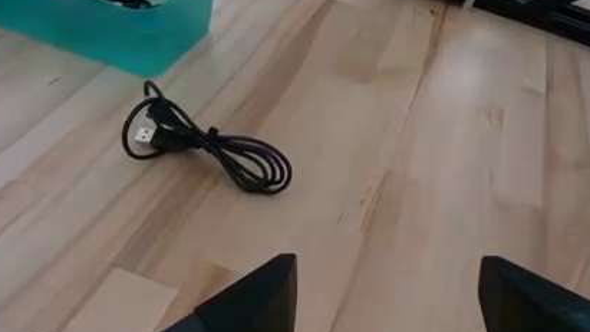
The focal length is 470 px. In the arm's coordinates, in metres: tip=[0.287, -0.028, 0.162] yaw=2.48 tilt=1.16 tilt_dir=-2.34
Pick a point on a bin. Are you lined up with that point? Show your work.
Bin: at (78, 2)
Going straight down, the gripper lands: below the picture
Offset right in the picture ≈ -0.206 m
Offset up in the picture ≈ 0.299 m
Picture right, in the arm's axes = (cos(yaw), sin(yaw)) = (cos(2.48), sin(2.48)) = (-0.789, 0.614)
Picture up, in the arm's axes = (-sin(yaw), cos(yaw)) = (-0.614, -0.789)
Move = offset right * picture right + offset up * picture up = -0.206 * (-0.789, 0.614) + 0.299 * (-0.614, -0.789) = (-0.021, -0.362) m
New position = tip + move = (0.287, -0.028) + (-0.021, -0.362) = (0.266, -0.390) m
Distance to move = sqrt((-0.021)^2 + (-0.362)^2) = 0.363 m
Lined up (within 0.02 m)? 0.363 >= 0.02, so no
